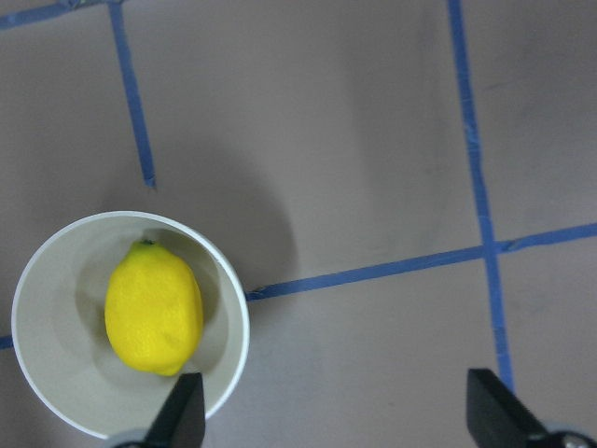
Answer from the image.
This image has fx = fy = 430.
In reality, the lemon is 6.5 centimeters wide.
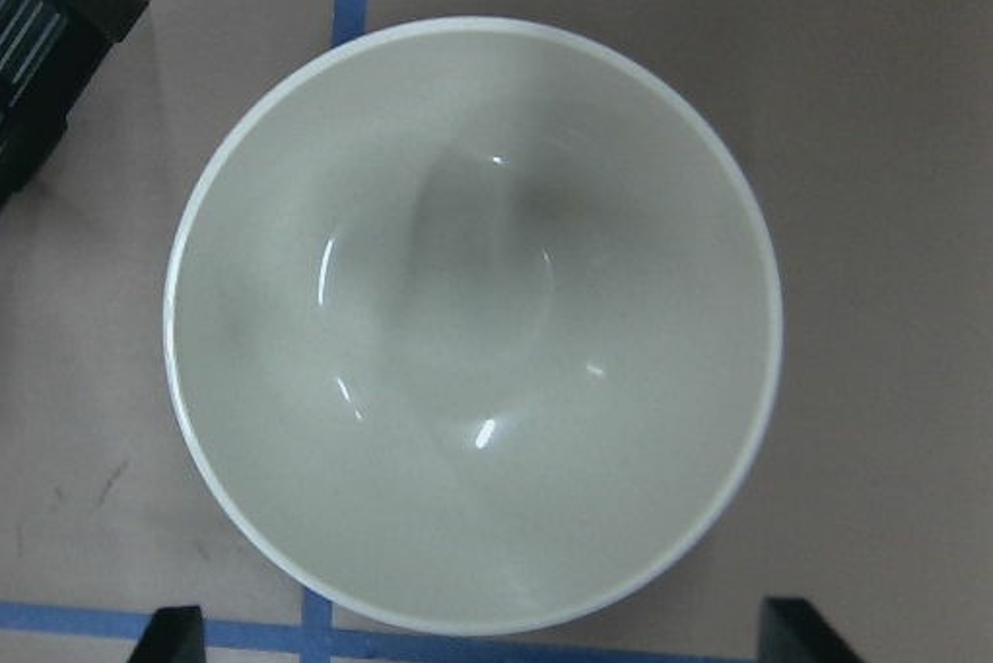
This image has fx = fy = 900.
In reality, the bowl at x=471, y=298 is 15.2 centimeters wide.
